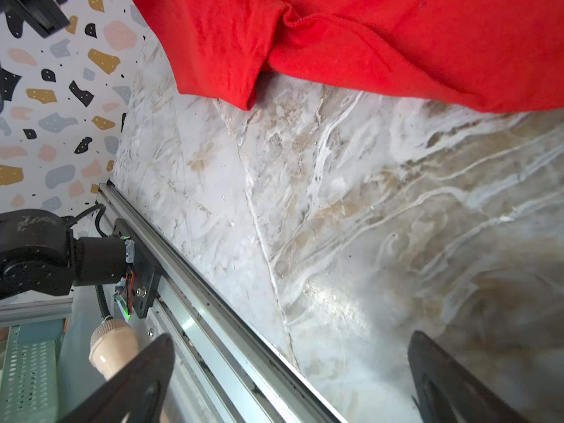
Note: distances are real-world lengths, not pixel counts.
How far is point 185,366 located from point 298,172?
0.215m

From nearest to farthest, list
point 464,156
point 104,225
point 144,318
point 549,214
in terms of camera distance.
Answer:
point 549,214 < point 464,156 < point 144,318 < point 104,225

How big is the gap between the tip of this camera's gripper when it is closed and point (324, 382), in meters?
0.076

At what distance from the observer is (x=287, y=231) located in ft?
0.600

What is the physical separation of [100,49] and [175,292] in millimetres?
545

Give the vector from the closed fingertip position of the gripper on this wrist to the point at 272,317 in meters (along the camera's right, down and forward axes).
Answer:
(-0.010, 0.026, 0.087)

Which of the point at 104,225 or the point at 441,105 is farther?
the point at 104,225

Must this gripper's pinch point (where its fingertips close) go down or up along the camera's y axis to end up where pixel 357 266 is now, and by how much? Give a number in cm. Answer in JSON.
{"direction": "up", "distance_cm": 1.8}

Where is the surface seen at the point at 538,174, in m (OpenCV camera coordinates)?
(0.109, -0.015, 0.095)

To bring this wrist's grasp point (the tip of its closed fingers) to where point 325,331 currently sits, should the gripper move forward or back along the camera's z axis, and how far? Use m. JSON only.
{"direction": "forward", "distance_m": 0.056}

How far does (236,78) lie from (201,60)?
0.138 feet

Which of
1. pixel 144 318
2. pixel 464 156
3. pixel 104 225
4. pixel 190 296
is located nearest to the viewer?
pixel 464 156

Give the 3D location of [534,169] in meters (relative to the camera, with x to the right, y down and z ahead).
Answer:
(0.108, -0.017, 0.097)

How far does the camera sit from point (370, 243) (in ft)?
0.457

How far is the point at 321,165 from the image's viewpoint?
6.69 inches

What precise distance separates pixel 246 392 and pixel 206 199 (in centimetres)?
17.5

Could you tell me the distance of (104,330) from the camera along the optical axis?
0.299m

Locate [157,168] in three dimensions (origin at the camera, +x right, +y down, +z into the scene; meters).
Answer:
(-0.187, -0.061, 0.366)

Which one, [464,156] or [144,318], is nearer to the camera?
[464,156]

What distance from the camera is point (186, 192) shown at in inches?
11.72

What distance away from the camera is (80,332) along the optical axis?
1.680 feet

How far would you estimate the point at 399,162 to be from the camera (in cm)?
13.4

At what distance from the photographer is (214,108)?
28.2 centimetres

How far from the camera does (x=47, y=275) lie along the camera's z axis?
0.931ft

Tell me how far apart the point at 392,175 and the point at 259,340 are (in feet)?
0.502

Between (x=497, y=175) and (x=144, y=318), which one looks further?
(x=144, y=318)

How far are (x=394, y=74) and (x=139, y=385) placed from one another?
166 millimetres
